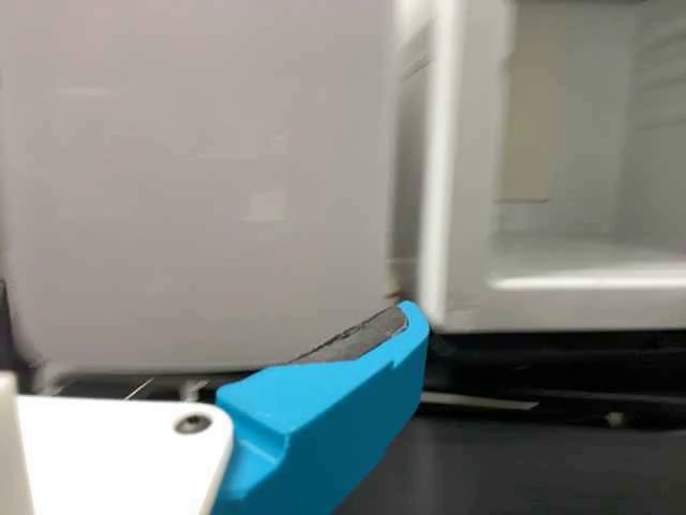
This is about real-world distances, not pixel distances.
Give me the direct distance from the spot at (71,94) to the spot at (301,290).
22.0 cm
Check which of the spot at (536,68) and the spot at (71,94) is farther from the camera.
The spot at (536,68)
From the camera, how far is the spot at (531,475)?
26.4 cm
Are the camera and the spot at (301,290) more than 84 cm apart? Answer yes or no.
No
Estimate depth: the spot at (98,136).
35.8 cm
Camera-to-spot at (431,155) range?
35.6 cm
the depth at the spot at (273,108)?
34.7 cm
